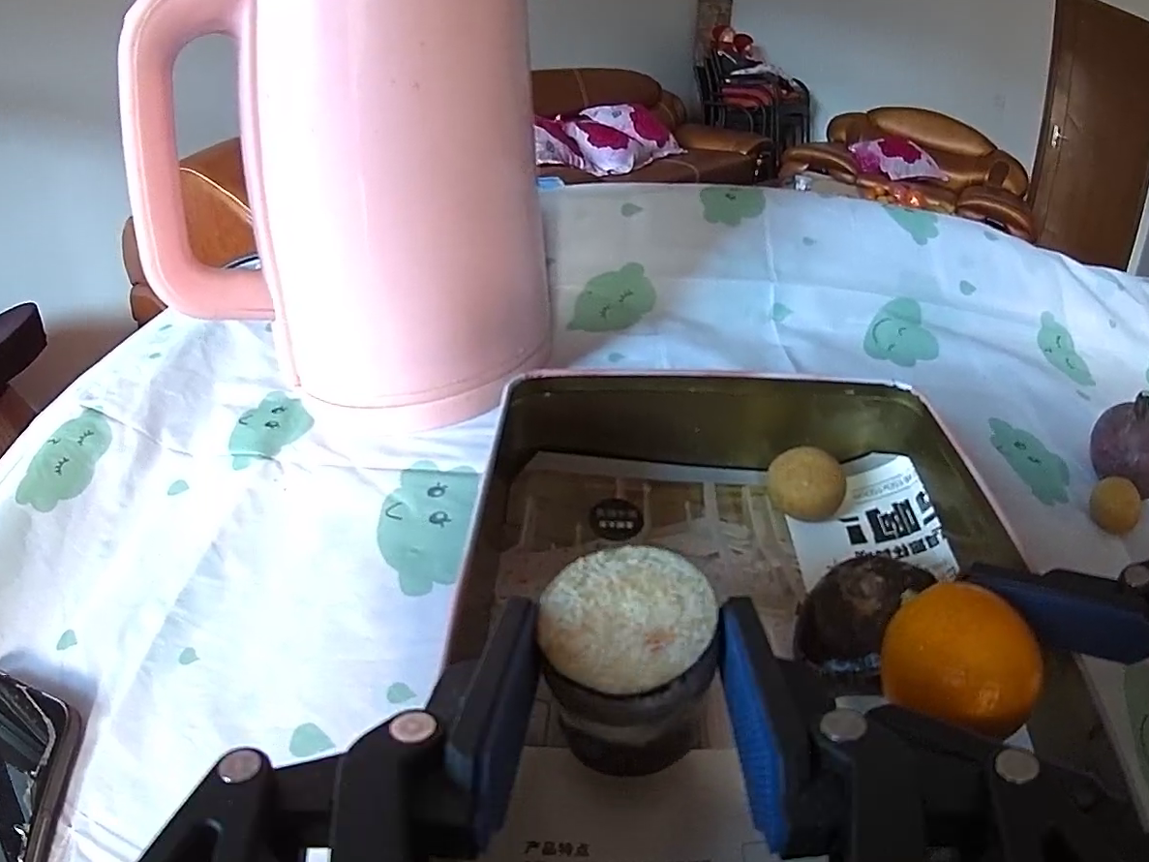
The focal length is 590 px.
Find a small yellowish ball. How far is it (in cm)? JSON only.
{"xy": [808, 486], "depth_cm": 19.6}
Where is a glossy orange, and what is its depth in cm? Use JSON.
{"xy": [959, 652], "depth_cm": 10.3}
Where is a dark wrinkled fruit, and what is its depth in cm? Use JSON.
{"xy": [1131, 438], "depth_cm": 20.7}
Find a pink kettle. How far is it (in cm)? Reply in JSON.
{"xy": [373, 18], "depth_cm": 15.1}
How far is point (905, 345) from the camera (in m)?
0.325
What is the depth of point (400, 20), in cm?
15.5
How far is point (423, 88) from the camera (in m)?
0.176
